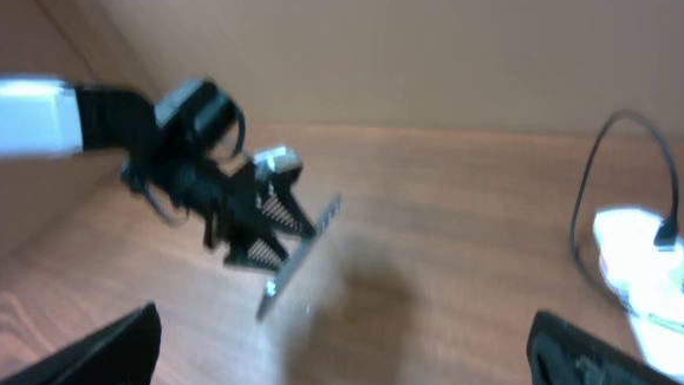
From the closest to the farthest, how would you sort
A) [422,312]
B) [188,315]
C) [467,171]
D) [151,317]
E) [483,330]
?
[151,317]
[483,330]
[422,312]
[188,315]
[467,171]

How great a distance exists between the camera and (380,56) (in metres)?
0.63

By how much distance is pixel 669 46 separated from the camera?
437 mm

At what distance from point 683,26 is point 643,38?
0.04 meters

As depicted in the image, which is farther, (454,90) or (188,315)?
(454,90)

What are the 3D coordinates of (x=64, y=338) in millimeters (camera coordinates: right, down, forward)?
(-415, 218, 573)

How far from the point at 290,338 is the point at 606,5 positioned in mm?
540

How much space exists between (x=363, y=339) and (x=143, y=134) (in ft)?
1.02

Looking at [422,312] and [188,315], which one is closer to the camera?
[422,312]

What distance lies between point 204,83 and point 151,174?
11.2 cm

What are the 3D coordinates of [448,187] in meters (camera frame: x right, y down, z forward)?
(0.156, -0.008, 0.560)

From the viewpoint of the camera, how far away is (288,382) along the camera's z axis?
1.381 ft

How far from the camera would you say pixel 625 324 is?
0.36 metres

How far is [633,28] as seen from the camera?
441mm

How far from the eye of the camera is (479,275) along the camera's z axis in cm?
44.3

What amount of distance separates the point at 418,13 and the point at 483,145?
22.3 centimetres

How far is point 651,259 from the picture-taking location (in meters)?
0.34

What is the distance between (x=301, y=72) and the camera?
2.403ft

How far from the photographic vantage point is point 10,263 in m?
0.77

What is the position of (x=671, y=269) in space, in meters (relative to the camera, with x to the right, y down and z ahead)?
(0.289, 0.068, 0.331)

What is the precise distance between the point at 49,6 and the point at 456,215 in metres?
0.93

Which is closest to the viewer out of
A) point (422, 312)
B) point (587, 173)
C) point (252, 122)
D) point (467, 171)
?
point (422, 312)
